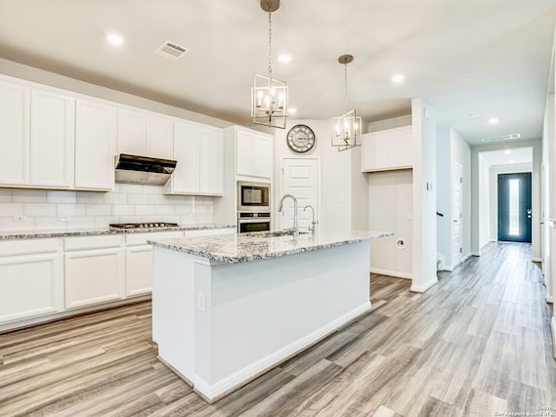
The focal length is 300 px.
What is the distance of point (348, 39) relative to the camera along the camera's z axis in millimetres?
2780

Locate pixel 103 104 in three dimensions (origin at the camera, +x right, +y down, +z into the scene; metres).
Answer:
(-2.06, -1.23, 3.41)

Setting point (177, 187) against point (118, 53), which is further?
point (177, 187)

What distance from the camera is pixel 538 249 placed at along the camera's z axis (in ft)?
21.5

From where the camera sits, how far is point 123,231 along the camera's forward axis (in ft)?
11.0

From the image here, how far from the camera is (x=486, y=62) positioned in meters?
3.29

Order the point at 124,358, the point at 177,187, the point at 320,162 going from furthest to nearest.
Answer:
the point at 320,162
the point at 177,187
the point at 124,358

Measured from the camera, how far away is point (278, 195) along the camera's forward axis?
517cm

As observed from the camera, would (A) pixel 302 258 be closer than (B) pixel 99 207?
Yes

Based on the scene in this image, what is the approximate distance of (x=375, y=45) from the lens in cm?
289

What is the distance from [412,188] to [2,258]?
16.8ft

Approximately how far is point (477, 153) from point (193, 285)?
26.1ft

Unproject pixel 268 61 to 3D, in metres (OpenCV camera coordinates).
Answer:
(-0.11, -1.57, 3.18)

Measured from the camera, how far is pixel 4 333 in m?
2.64

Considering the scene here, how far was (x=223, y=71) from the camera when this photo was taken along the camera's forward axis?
3.42 m

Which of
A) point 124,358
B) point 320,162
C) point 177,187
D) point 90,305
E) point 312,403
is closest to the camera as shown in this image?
point 312,403

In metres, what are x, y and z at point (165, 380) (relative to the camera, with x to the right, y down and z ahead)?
(-0.76, 1.16, 1.98)

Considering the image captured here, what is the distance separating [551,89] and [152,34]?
452 centimetres

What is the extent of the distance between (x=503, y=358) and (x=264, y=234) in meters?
2.15

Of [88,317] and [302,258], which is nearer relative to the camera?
[302,258]

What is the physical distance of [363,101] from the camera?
14.5ft

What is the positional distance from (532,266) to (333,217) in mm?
4164

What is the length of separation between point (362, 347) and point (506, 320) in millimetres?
1774
